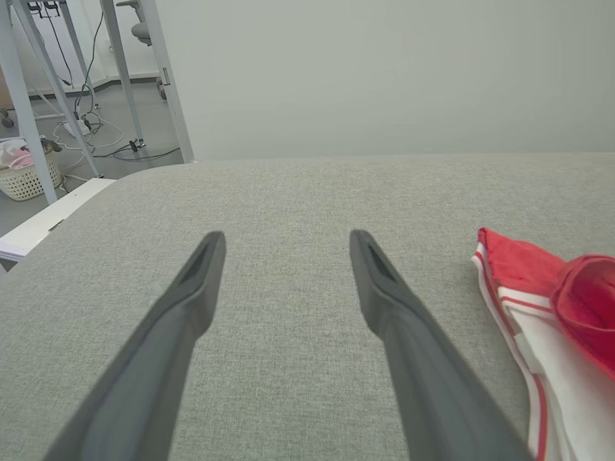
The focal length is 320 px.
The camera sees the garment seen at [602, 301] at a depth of 18 centimetres.
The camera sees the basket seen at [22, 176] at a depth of 108 centimetres.
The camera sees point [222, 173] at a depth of 43 centimetres.
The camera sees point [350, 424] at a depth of 18 centimetres.
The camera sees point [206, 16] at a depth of 55 centimetres.
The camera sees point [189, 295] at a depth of 7 centimetres.
